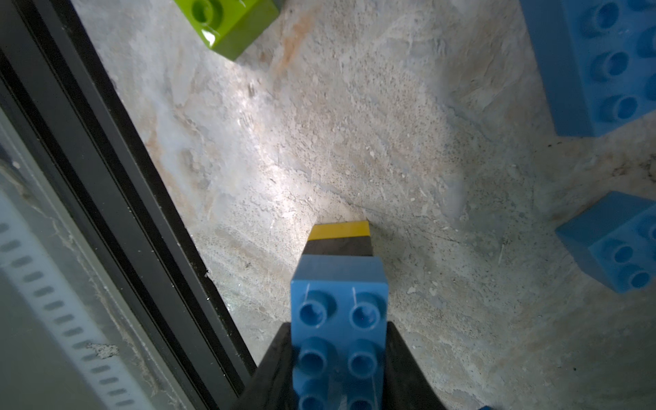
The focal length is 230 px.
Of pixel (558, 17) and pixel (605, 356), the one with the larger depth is pixel (605, 356).
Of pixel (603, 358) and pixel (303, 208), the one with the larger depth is pixel (603, 358).
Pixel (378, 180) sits 12.2 cm from the camera.
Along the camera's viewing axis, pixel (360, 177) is 12.3 cm out.
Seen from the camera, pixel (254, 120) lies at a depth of 11.7 cm.
